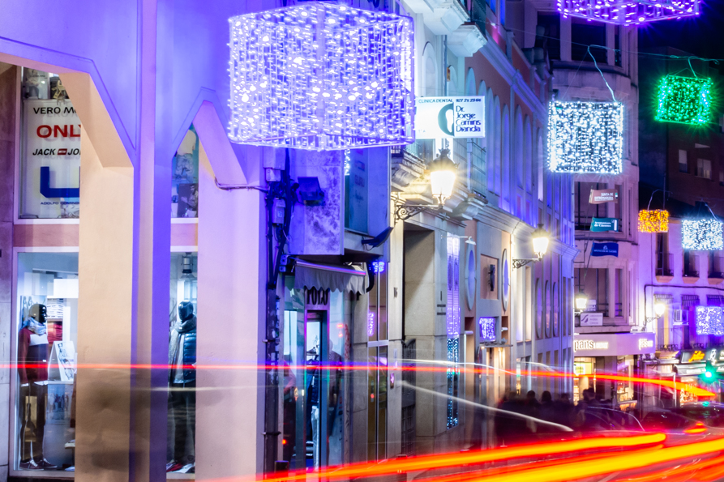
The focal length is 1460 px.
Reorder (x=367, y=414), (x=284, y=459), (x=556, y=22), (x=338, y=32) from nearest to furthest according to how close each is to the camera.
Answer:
(x=338, y=32) → (x=284, y=459) → (x=367, y=414) → (x=556, y=22)

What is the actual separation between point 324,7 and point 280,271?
426cm

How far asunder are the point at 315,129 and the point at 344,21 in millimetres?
1240

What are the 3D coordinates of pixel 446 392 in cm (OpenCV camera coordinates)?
(182, 326, 3160)

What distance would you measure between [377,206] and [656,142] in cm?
5185

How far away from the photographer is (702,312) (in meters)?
72.1

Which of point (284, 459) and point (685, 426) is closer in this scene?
point (284, 459)

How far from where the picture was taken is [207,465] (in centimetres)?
1855

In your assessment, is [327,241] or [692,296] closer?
[327,241]

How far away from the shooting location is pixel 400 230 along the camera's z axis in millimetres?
28332

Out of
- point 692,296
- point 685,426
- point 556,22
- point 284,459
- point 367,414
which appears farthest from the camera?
point 692,296

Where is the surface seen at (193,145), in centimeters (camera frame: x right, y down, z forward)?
(-223, -127, 1953)

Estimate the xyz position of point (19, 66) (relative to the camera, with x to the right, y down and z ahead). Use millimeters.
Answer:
(-4275, -2190, 18578)

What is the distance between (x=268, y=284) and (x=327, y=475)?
4.72m

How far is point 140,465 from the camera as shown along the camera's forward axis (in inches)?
632

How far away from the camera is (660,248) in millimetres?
71946

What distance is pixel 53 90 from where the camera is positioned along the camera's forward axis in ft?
61.8

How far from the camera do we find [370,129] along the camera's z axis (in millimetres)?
16295

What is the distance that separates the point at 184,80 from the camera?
17.1m

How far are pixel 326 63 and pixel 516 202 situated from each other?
25887mm

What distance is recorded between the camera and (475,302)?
3521 cm

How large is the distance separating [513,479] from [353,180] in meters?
5.49

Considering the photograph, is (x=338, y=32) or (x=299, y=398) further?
(x=299, y=398)
